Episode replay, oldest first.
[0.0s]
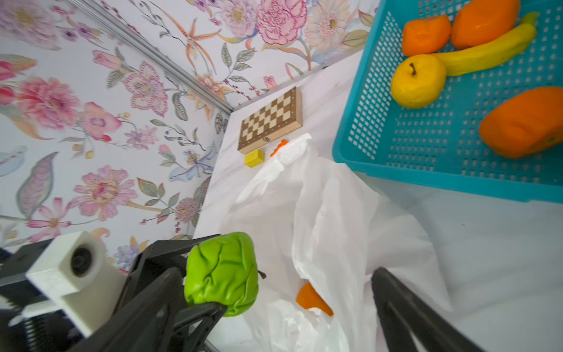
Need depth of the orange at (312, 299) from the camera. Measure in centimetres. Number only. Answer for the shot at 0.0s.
29.4
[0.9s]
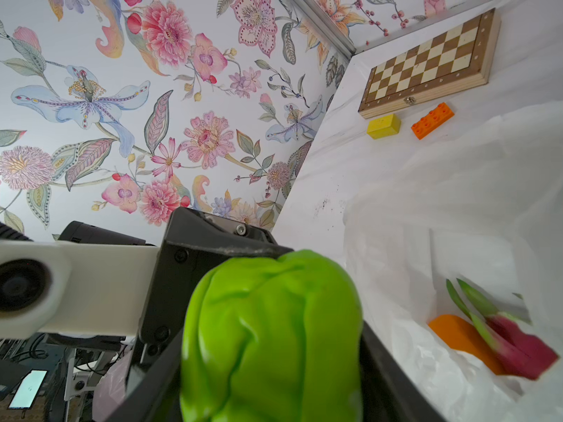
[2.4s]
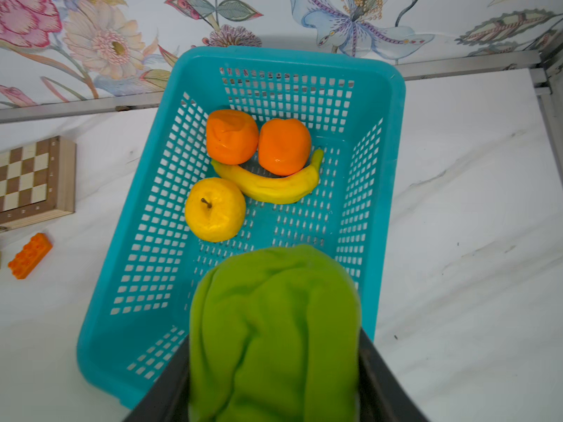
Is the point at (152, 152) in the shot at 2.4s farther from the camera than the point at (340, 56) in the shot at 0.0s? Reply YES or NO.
NO
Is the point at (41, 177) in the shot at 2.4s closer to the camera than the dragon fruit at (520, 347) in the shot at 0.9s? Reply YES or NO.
NO
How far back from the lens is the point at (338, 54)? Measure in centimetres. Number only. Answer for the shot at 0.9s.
78.7
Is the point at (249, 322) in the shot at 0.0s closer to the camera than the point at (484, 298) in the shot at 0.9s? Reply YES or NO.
YES
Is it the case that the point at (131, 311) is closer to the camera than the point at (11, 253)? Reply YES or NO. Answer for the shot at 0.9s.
NO
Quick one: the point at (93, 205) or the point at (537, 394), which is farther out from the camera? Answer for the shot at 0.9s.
point at (93, 205)
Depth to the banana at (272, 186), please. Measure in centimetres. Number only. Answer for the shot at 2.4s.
30.3
